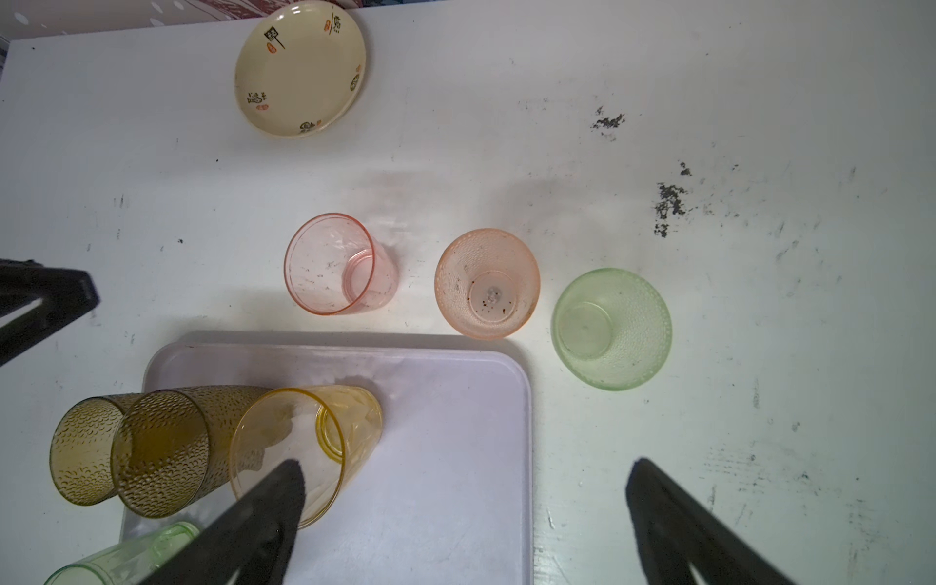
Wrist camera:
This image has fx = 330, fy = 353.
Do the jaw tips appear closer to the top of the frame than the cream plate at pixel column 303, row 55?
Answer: No.
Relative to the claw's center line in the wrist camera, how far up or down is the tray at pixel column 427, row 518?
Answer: To bring the jaws onto the tray at pixel column 427, row 518 vertically in the wrist view, the gripper should travel 20.4cm down.
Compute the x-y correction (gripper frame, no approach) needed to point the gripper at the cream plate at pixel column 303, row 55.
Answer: Aligning the claw with the cream plate at pixel column 303, row 55 in the end effector's frame takes 18.5cm left and 14.3cm up.
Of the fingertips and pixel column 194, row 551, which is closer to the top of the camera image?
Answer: The fingertips are nearer the top of the camera image than pixel column 194, row 551.
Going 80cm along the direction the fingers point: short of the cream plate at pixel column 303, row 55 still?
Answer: no
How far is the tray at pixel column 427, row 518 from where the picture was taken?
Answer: Seen from the camera, the tray at pixel column 427, row 518 lies at a depth of 28.3cm.
